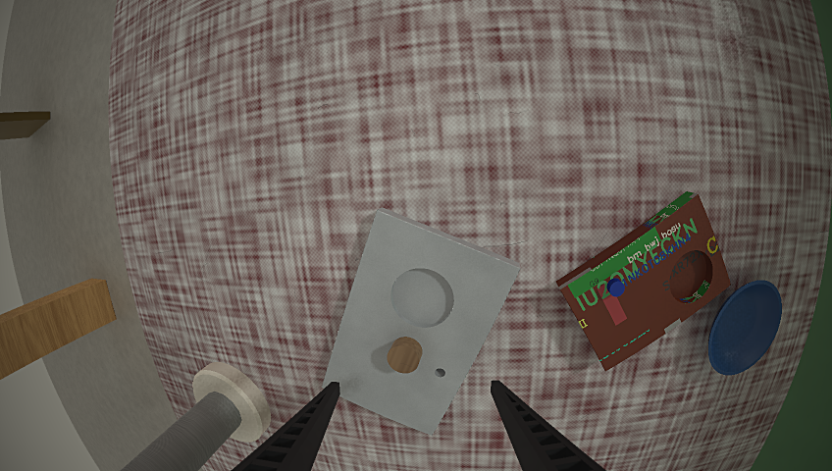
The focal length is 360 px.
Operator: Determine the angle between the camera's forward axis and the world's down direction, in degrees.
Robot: 17
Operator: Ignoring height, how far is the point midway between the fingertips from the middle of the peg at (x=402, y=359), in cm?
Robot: 3.9
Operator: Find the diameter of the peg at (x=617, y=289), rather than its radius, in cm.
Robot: 1.0
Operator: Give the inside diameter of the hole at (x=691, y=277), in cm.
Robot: 3.7
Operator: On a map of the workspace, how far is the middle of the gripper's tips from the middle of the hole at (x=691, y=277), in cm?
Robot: 17.3
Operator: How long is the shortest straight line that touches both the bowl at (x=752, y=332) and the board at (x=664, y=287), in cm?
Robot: 0.7
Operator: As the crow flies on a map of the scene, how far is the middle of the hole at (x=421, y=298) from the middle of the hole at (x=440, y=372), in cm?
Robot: 5.8
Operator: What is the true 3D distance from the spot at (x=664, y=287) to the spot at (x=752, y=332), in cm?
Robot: 11.9
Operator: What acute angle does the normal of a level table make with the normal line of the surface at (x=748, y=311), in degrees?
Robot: 0
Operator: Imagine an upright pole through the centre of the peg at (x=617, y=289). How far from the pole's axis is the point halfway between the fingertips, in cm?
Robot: 11.3
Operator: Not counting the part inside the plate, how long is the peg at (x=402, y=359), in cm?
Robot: 1.3
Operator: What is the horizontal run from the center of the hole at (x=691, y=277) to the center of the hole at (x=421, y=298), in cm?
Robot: 18.4
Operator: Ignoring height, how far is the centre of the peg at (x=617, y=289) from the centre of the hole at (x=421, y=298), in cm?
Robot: 12.4
